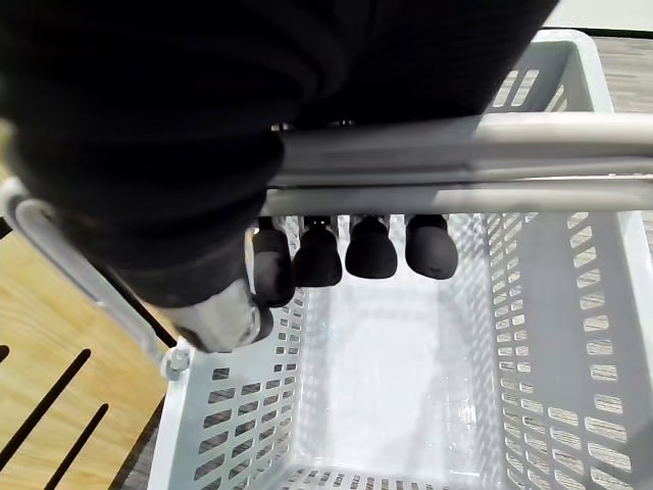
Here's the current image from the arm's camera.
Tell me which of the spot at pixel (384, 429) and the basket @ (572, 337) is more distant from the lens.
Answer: The spot at pixel (384, 429) is more distant.
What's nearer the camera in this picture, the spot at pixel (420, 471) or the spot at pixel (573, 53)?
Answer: The nearer one is the spot at pixel (573, 53).
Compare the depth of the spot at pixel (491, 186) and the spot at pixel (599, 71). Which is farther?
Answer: The spot at pixel (599, 71) lies farther out.
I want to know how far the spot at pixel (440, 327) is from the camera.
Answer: Somewhere near 33.9 centimeters.
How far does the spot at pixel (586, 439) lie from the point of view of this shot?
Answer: 18.0 centimeters, roughly.
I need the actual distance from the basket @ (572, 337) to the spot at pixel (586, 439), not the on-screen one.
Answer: ~5.9 centimeters
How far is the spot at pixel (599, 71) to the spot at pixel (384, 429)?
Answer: roughly 33.2 centimeters
